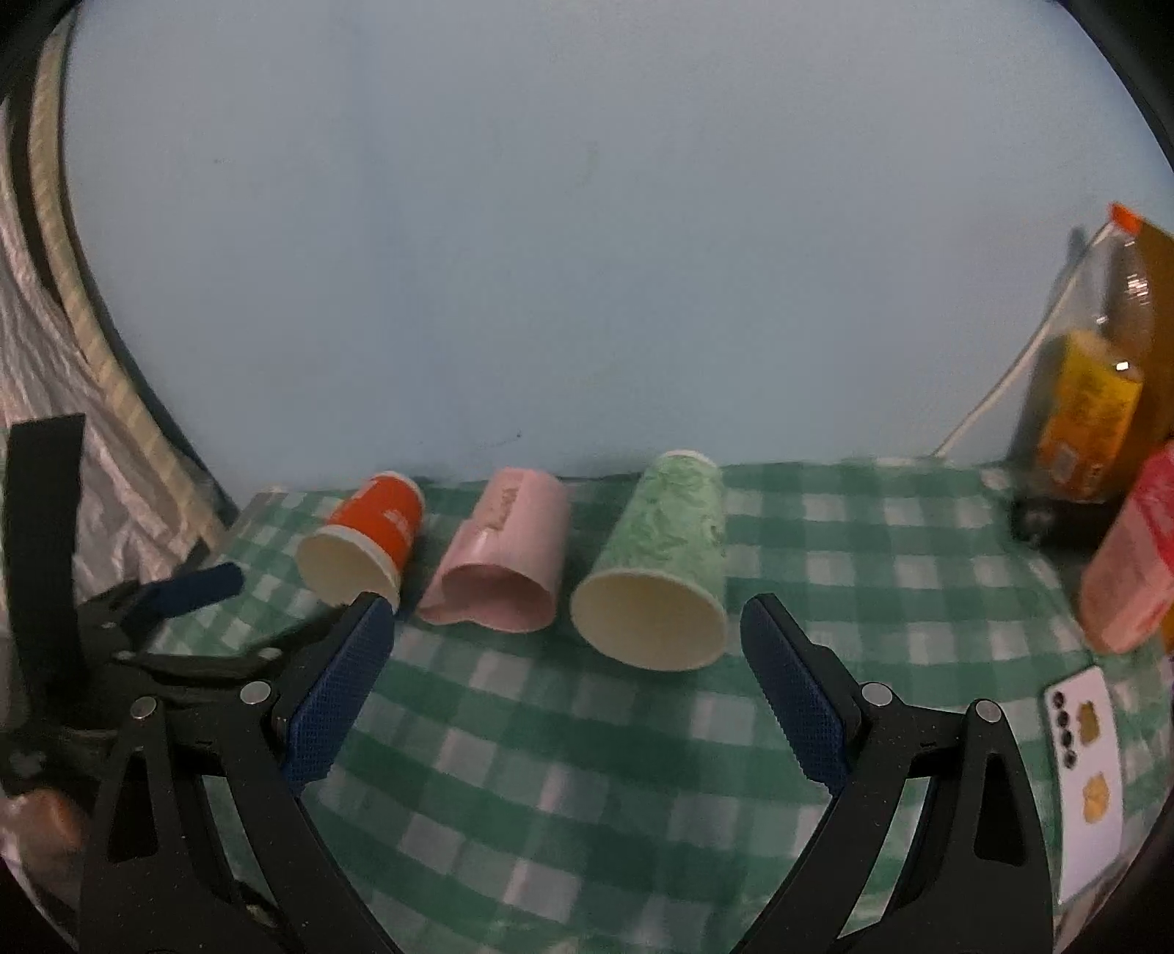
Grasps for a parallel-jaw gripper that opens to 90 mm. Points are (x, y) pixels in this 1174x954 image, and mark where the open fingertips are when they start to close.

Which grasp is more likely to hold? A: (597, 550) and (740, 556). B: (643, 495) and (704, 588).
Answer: A

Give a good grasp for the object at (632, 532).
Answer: [[602, 536], [742, 536]]

